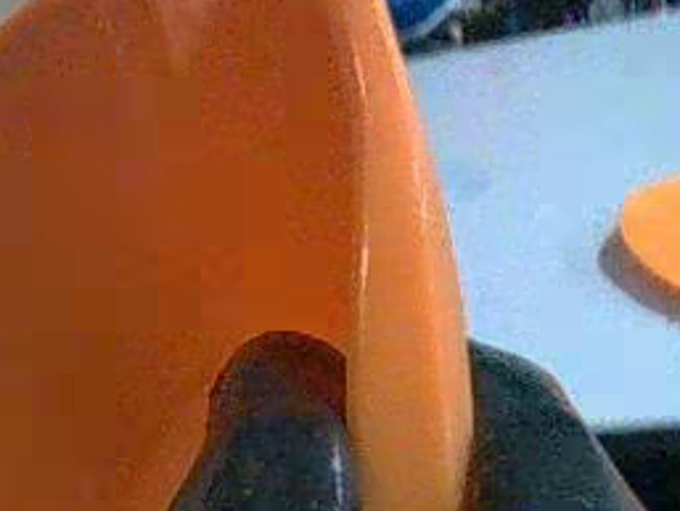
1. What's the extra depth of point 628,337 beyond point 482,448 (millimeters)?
417 mm
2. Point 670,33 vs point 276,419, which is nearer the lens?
Point 276,419
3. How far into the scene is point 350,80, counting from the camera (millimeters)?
89 mm
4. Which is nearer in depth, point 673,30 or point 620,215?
Point 620,215
